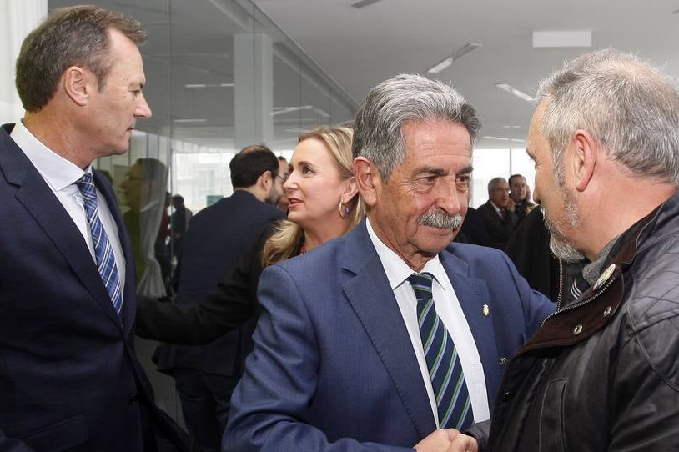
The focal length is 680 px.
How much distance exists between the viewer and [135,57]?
77.0 inches

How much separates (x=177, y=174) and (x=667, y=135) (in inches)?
173

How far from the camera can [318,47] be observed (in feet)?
27.4

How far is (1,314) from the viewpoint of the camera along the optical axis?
1567 millimetres

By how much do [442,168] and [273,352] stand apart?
1.69 ft

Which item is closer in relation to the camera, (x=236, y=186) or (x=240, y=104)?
(x=236, y=186)

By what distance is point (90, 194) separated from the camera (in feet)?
6.14

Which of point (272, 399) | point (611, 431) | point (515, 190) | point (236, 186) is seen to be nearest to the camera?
point (611, 431)

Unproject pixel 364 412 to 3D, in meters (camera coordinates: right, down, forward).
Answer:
(0.05, 0.37, 1.34)

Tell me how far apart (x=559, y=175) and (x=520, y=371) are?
34cm

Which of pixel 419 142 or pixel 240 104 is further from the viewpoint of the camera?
pixel 240 104

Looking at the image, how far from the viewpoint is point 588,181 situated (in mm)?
1094

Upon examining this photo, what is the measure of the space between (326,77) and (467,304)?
9.22 meters

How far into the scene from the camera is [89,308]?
1.67m

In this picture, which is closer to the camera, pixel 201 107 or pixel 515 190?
pixel 201 107

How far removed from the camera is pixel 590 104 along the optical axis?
109 centimetres

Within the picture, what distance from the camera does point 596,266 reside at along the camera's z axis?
3.69ft

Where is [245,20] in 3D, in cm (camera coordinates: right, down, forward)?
(-86, -193, 658)

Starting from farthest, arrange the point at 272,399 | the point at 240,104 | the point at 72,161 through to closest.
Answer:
the point at 240,104, the point at 72,161, the point at 272,399

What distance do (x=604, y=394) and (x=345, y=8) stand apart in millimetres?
6126

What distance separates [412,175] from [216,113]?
4884mm

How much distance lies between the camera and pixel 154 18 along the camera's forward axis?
187 inches

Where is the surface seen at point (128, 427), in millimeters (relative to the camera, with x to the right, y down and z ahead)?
(-542, 524, 1822)
